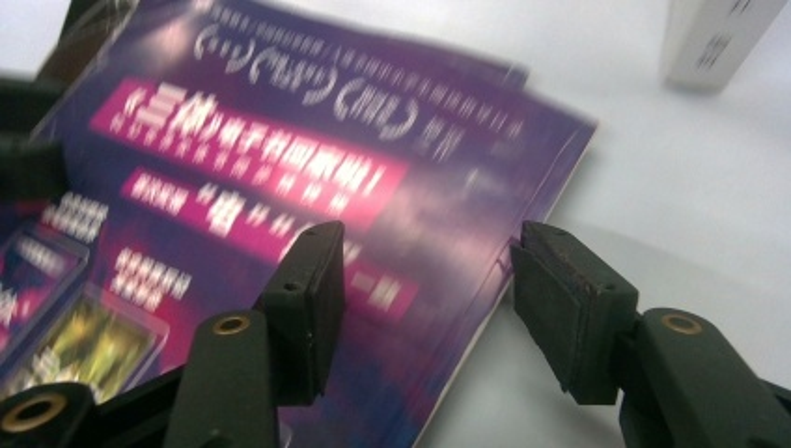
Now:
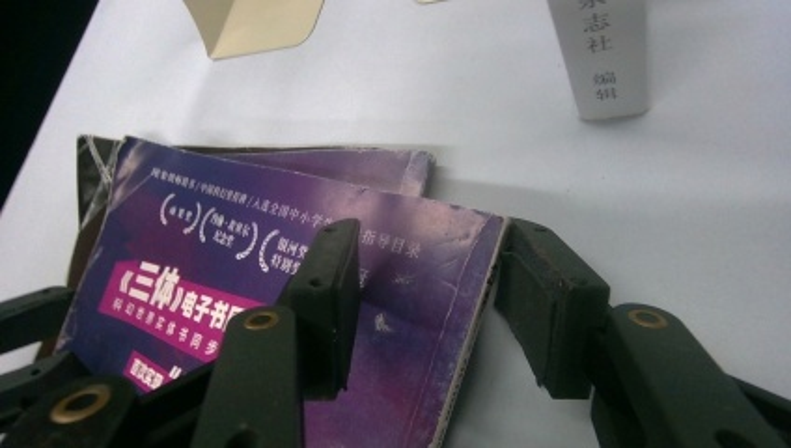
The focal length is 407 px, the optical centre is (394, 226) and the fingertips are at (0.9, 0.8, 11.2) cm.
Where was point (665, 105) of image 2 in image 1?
[740, 89]
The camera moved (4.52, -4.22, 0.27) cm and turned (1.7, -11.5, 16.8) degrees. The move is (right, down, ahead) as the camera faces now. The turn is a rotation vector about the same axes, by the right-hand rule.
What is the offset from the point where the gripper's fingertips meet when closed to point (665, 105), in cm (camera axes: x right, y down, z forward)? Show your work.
Same point in image 1: (740, 89)
Lens distortion: small
With the camera's turn undone = (740, 89) rotated by (-1.7, 11.5, -16.8) degrees = (833, -51)
Disparity in x = 833 − 665 = 168 px
Pixels from centre = 833 − 394 = 439 px
Depth = (focal length × move right − pixels from centre × move ahead) ÷ disparity = (407 × 4.52 − 439 × 0.27) ÷ 168 = (1839.64 − 118.53) ÷ 168 = 1721.11 ÷ 168 = 10.2 cm
Right of the camera = (x − centre x) × depth ÷ focal length = (665 − 394) × 10.2 ÷ 407 = 6.8 cm
Down from the camera = (y − centre y) × depth ÷ focal length = (105 − 226) × 10.2 ÷ 407 = -3.0 cm
From the fingertips = (right, down, depth) − fingertips = (6.8, -3.0, 10.2) − (0.9, 0.8, 11.2) = (5.9, -3.8, -1.0) cm
Between the fingers? no
